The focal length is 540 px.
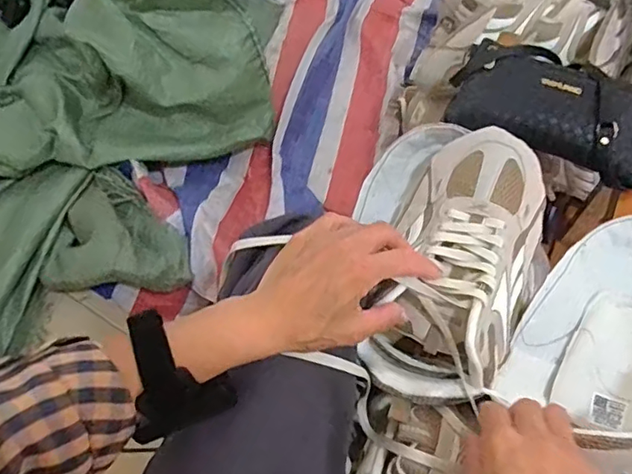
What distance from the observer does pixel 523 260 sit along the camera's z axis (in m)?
0.46

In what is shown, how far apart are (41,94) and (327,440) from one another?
0.78m

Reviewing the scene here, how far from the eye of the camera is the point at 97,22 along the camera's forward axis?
80.1 centimetres

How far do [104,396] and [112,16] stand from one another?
0.66m

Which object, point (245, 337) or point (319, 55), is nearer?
point (245, 337)

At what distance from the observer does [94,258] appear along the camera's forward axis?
0.81 m

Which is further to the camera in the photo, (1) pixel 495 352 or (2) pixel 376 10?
(2) pixel 376 10

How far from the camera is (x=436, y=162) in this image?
482mm

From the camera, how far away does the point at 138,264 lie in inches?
31.48

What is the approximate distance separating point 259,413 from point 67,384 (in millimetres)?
140

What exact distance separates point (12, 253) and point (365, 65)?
69.8 cm

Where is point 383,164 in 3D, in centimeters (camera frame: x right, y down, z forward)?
(6.6, -7.0, 52.1)

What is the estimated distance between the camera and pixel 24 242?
2.782 ft

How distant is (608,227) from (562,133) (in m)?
0.12

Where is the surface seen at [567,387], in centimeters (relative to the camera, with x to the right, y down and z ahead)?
(21.4, 12.8, 45.4)

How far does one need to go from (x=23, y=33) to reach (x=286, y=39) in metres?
0.52

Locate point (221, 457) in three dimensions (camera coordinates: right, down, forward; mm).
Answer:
(-65, 153, 384)

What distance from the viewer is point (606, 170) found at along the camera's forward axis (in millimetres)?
548

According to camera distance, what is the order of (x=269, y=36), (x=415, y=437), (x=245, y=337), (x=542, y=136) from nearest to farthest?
(x=245, y=337)
(x=415, y=437)
(x=542, y=136)
(x=269, y=36)

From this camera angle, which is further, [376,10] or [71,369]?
[376,10]

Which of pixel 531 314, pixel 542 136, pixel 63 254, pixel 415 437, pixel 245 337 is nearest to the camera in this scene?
pixel 245 337

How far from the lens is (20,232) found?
2.833 ft

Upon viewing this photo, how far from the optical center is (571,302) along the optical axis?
480mm
